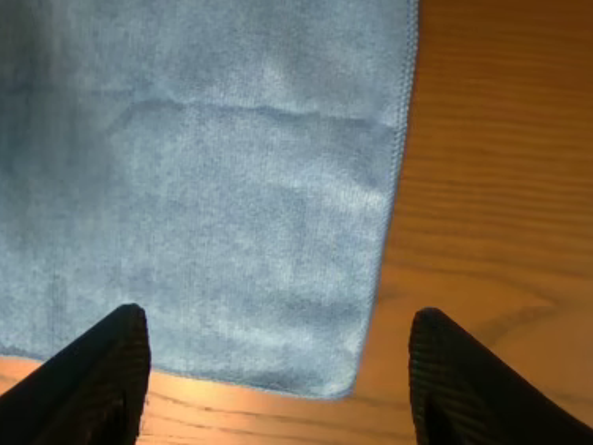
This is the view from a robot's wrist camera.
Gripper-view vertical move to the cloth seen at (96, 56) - Up
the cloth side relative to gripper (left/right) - Left
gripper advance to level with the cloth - 17.1 cm
